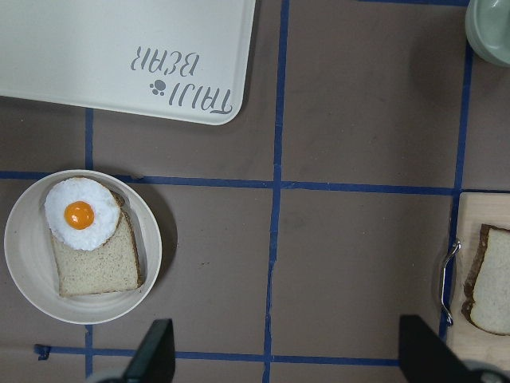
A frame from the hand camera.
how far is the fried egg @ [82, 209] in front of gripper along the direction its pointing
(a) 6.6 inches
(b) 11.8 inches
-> b
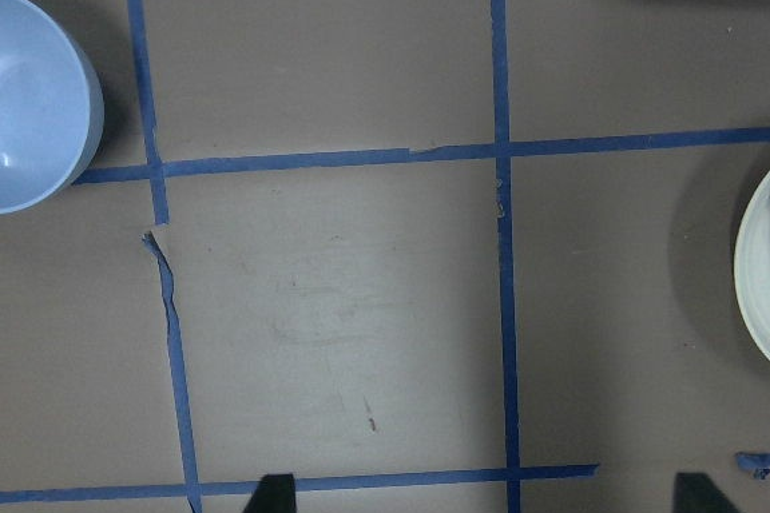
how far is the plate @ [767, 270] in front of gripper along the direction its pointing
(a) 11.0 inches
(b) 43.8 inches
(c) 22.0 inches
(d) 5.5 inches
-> a
